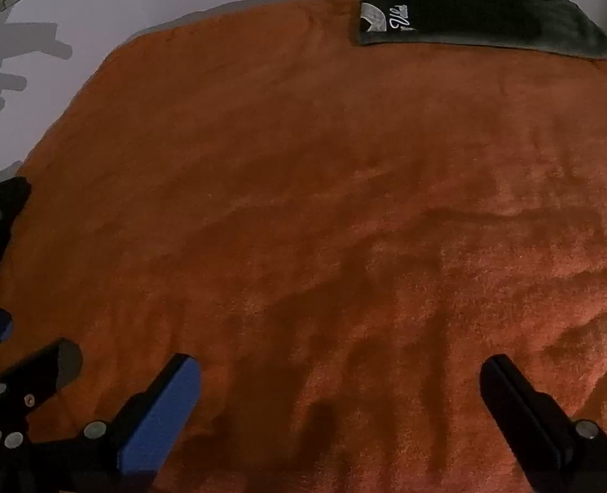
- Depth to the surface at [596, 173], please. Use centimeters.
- The camera is 26.0 centimeters from the surface at [596, 173].
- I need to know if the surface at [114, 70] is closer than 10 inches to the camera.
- nope
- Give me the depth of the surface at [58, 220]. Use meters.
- Roughly 0.408 meters from the viewpoint.
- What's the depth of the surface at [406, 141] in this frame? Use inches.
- Looks like 13.3 inches.
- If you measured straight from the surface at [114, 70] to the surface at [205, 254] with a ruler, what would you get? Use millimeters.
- 782 millimeters or so.
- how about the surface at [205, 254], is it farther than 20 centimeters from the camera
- yep
